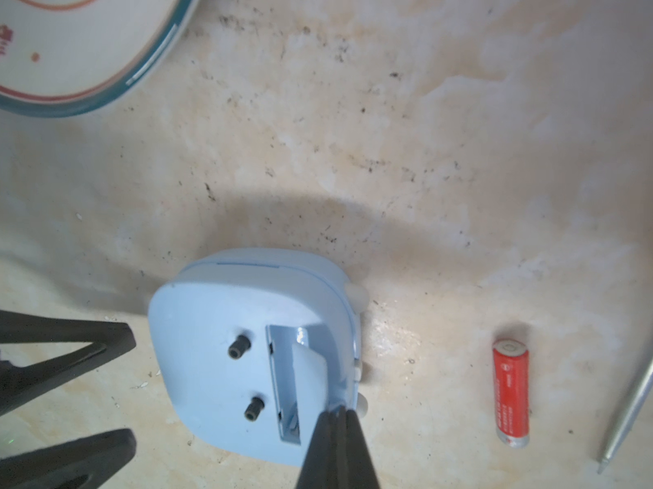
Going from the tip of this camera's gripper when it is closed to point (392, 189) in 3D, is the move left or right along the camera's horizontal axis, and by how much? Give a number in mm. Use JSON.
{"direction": "right", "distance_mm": 23}

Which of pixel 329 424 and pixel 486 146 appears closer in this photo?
pixel 329 424

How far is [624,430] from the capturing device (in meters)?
0.116

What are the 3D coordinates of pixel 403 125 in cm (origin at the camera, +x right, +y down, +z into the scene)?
(3.0, -4.3, 10.8)

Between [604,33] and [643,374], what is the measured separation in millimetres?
125

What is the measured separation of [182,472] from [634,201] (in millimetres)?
333

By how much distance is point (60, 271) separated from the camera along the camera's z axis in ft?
0.620

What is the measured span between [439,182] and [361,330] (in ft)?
0.251

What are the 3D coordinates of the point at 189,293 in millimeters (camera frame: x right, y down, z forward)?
(-53, 18, 107)

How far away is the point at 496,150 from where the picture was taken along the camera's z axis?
0.102 metres

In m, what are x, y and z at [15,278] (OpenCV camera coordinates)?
(-0.221, 0.022, 0.203)

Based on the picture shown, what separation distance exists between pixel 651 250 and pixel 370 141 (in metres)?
0.111

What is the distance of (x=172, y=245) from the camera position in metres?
0.157

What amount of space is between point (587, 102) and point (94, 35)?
7.32 inches

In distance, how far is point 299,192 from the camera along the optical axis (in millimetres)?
128

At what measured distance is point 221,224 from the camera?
14.4cm

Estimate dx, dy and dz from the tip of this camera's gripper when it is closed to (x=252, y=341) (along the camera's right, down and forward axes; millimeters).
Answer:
(-33, -20, 14)

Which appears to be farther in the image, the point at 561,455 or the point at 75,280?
the point at 75,280

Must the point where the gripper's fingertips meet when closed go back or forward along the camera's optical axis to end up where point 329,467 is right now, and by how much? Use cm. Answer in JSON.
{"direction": "back", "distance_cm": 2.7}

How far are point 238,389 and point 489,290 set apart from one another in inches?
4.56

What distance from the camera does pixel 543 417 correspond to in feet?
0.417

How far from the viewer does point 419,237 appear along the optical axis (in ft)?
0.389

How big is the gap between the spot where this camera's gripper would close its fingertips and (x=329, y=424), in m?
0.012

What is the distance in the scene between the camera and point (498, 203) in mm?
106

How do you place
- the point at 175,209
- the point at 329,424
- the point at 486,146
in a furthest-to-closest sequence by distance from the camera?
the point at 175,209
the point at 486,146
the point at 329,424

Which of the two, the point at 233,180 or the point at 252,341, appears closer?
the point at 252,341

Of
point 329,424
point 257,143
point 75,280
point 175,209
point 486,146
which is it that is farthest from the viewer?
point 75,280
